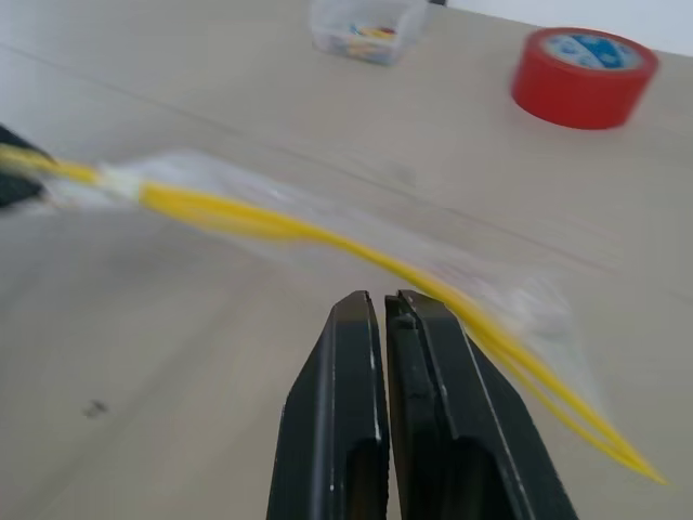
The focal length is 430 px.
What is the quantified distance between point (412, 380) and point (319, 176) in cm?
26.0

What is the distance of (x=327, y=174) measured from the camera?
0.31m

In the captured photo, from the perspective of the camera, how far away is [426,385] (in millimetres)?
64

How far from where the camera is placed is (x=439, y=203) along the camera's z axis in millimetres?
295

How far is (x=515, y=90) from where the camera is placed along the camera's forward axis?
0.41 meters

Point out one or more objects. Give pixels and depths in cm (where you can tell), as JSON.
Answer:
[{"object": "small clear box", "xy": [363, 28]}, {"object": "red tape roll", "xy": [583, 76], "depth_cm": 36.7}, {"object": "table", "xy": [161, 347]}, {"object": "clear plastic bag", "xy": [324, 223]}]

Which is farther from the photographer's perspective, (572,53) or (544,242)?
(572,53)

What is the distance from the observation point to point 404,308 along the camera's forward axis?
3.20 inches

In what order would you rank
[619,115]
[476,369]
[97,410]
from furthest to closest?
[619,115], [97,410], [476,369]

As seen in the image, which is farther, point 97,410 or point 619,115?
point 619,115

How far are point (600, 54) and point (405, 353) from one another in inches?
17.47

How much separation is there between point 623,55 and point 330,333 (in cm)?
45.4

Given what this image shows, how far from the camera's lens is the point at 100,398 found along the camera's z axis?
0.19 meters

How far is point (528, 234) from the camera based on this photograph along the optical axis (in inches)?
10.85

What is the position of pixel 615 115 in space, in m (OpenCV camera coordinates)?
(0.245, -0.130, 0.375)

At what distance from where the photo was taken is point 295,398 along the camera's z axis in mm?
65

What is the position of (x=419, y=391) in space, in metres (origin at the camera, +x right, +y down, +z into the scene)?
(0.012, 0.019, 0.063)

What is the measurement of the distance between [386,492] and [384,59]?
0.46 meters
